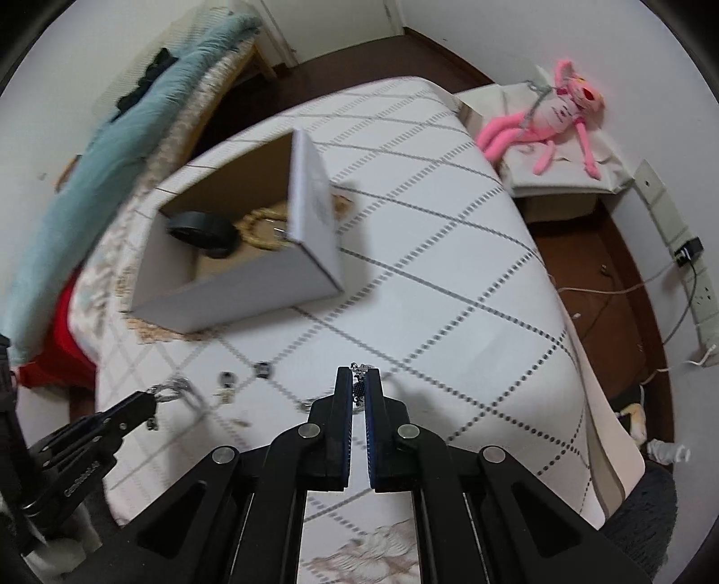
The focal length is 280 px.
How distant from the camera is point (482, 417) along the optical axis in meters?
0.146

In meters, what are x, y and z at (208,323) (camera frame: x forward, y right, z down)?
(0.219, -0.131, 0.016)

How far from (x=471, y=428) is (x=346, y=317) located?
0.369 ft

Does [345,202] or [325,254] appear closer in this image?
[325,254]

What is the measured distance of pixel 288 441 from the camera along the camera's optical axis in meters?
0.066

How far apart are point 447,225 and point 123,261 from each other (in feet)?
1.634

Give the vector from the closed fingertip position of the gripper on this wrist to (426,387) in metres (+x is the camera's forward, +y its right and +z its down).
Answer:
(0.034, 0.042, 0.014)

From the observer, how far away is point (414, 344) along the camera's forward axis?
0.175m

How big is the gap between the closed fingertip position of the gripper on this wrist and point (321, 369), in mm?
64

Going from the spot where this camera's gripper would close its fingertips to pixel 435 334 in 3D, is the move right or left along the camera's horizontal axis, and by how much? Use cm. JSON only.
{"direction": "right", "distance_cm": 4.9}

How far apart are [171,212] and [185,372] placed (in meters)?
0.163

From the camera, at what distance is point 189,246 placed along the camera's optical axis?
266 mm

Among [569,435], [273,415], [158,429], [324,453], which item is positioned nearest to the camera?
[324,453]

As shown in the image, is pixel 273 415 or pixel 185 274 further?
pixel 185 274

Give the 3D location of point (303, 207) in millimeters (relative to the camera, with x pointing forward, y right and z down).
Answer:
(150, -31, -56)

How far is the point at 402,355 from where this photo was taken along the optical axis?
6.87 inches

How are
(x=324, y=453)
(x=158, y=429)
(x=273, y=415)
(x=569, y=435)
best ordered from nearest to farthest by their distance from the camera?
(x=324, y=453) → (x=569, y=435) → (x=273, y=415) → (x=158, y=429)

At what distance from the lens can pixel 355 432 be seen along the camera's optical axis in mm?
167

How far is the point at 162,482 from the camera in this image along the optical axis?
190 millimetres

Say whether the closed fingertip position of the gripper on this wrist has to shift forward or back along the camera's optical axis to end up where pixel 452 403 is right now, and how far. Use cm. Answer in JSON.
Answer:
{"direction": "forward", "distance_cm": 2.6}

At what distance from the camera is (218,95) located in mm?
780

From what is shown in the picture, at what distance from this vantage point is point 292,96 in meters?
1.239

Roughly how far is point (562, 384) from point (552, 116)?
25.86 inches

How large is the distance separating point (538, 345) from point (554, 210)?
550 mm

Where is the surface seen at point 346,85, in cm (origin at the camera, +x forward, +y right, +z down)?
(112.6, -5.7, -116.6)

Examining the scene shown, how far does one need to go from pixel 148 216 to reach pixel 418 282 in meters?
0.463
